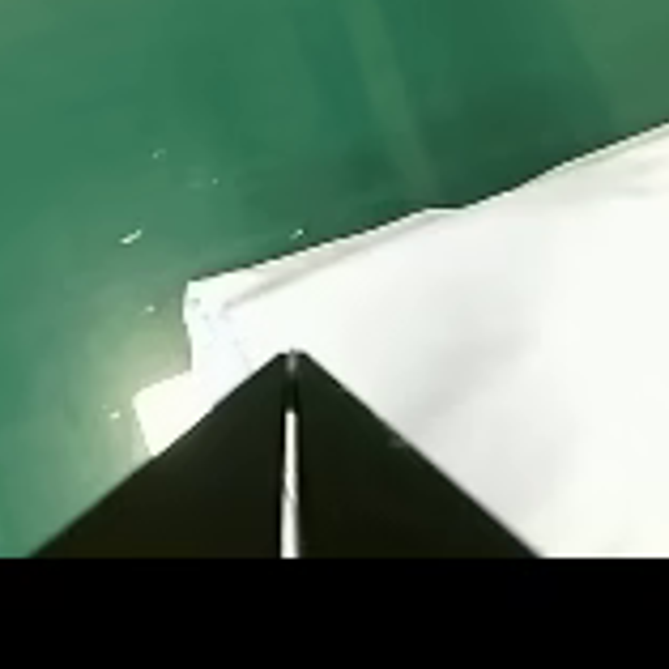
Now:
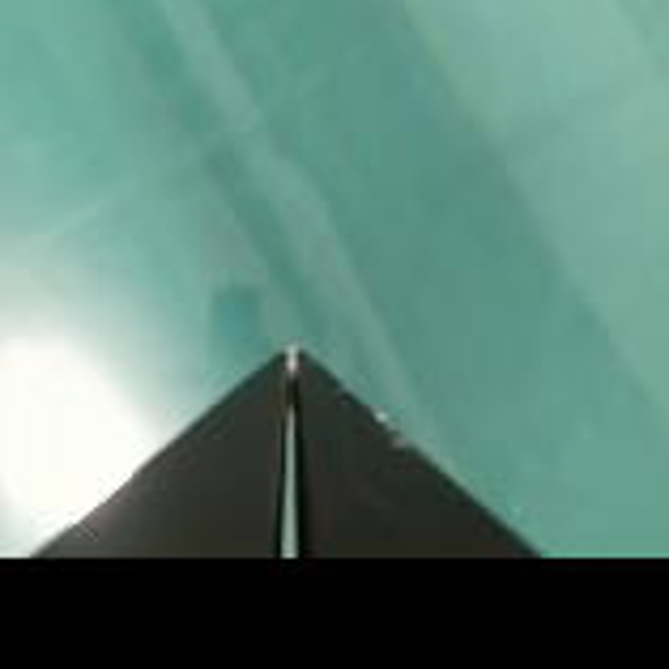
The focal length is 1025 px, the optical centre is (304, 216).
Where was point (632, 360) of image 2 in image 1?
out of view
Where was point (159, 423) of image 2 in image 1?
[481, 483]
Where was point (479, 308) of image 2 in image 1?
out of view
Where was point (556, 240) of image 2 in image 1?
out of view
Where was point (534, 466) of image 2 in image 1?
out of view
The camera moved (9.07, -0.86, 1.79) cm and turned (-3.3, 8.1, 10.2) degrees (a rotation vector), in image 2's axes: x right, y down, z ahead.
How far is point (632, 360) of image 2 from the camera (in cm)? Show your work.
Match in image 1: out of view, so can't triangulate
Estimated depth ≈ 42.3 cm
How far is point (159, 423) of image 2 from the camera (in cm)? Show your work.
Match in image 1: (481, 483)
Lens distortion: small
With the camera's turn undone = (481, 483) rotated by (3.3, -8.1, -10.2) degrees = (372, 395)
Parallax in x = 372 − 159 = 213 px
Pixels from centre = 372 − 304 = 68 px
Depth = (focal length × move right − pixels from centre × move ahead) ÷ parallax = (1025 × 9.07 − 68 × 1.79) ÷ 213 = (9296.75 − 121.72) ÷ 213 = 9175.03 ÷ 213 = 43.1 cm
